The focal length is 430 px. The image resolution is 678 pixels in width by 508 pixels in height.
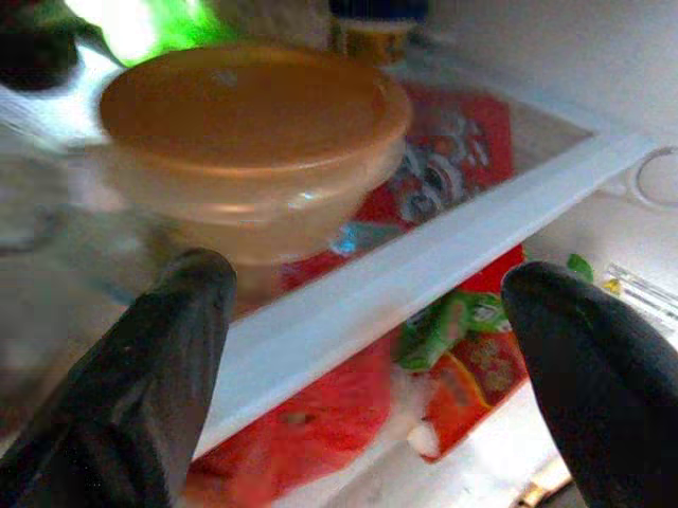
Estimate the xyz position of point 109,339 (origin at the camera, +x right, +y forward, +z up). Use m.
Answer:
(-0.035, 0.065, -0.013)

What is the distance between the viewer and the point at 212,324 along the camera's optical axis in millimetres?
83

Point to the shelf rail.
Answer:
(424, 279)

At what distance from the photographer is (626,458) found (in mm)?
64

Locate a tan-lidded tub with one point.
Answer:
(249, 137)

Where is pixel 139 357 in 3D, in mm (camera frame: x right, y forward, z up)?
(-29, 61, -15)

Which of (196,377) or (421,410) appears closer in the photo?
(196,377)

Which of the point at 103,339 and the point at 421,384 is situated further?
the point at 421,384

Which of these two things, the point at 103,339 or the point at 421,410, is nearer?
the point at 103,339

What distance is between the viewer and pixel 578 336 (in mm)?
72

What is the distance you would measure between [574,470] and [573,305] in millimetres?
30

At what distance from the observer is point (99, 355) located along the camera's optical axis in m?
0.062

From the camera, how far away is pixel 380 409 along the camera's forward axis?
0.985ft

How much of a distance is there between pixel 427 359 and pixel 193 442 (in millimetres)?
275

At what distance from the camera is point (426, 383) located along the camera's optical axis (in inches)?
13.82

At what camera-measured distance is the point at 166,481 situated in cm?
6.5

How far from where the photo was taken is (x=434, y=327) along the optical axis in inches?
13.13
